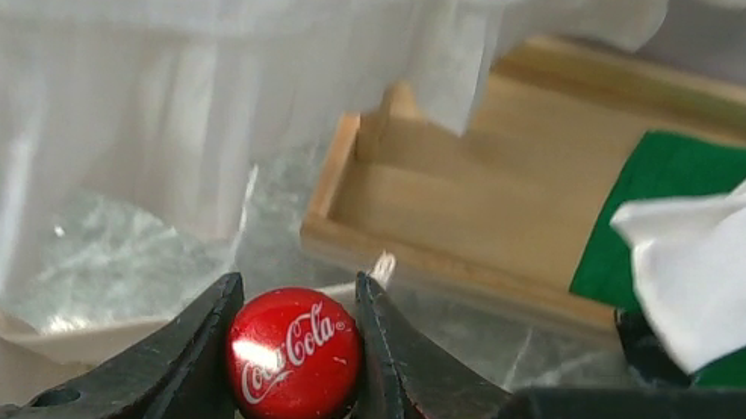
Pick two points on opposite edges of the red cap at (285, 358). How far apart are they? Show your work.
True span ≈ 2.0 cm
Edges: (227, 358), (360, 358)
Span in pixels = 360 - 227 = 133 px
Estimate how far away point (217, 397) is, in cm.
7.5
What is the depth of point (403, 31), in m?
0.289
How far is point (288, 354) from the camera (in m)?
0.109
